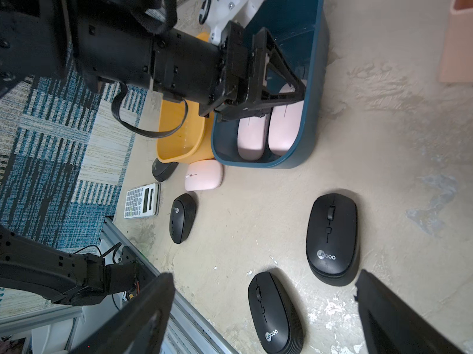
How far does the blue storage box @ column 294, row 20 sit to either side of the jaws?
Right: 4.6 centimetres.

The gripper must shift which way to line up with the black oval mouse @ column 183, row 209, left or right?
Left.

From the fingertips, how far forward (along the gripper axis) is the white logo @ column 321, row 255?
10.3 centimetres.

left/right distance from the fingertips to the white logo @ column 321, row 255
Right: 6.4 centimetres.

